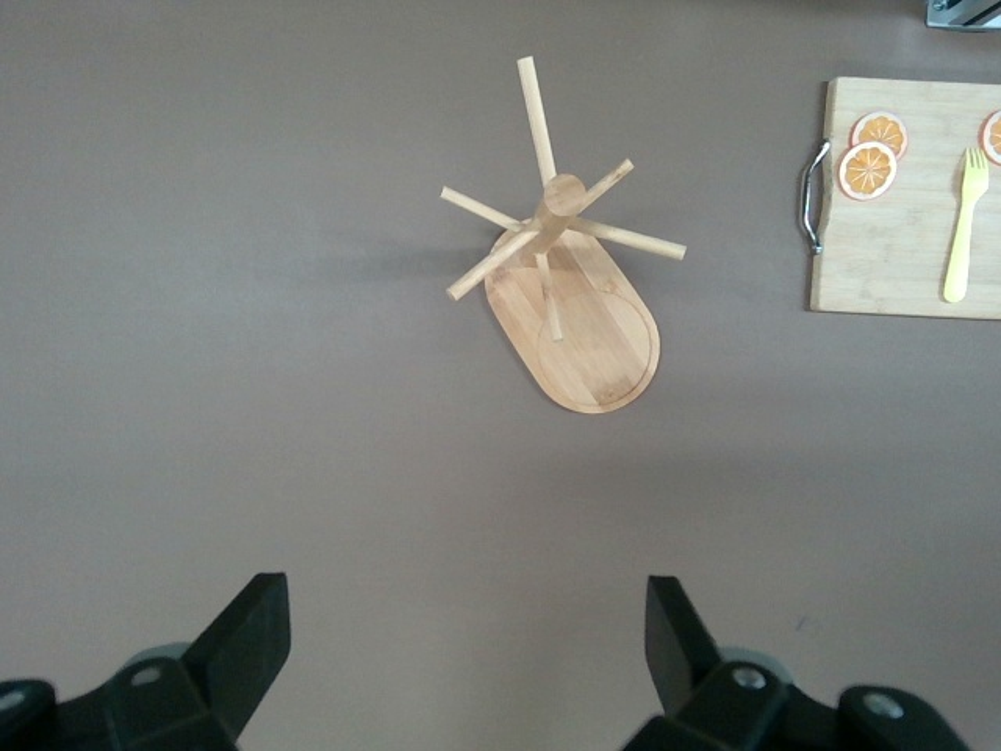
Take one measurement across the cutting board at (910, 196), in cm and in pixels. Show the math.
Actual span ≈ 23.8 cm
Edge pixels: (905, 315), (916, 82)
Span in pixels = √((916 - 905)² + (315 - 82)²) = 233 px
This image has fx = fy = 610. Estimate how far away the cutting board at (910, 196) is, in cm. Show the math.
Distance = focal length × actual span / span in pixels = 610 × 23.8 / 233 = 62.3 cm
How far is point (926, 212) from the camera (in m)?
0.630
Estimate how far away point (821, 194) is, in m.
0.634
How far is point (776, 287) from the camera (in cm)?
64.7
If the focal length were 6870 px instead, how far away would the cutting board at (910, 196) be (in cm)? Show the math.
Distance = focal length × actual span / span in pixels = 6870 × 23.8 / 233 = 701.7 cm
